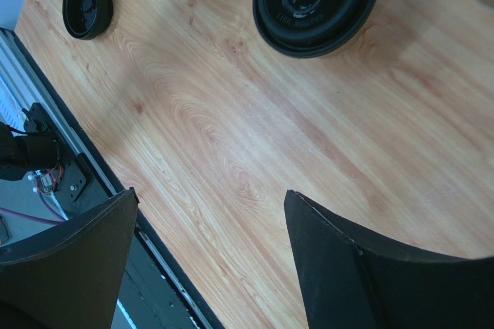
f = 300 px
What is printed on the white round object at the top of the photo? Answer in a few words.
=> The round object is black, not white.
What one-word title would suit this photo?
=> Robotics
How far is the black lid at (314, 20) displaced sideways from the gripper fingers?
=> Right by 7.2 centimetres
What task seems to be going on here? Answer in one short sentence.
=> The open gripper may be about to pick up one of the round black objects, but it isn't holding anything yet.
How far forward along the gripper's axis does the black lid at (314, 20) sit relative to the gripper's fingertips?
=> 12.6 centimetres
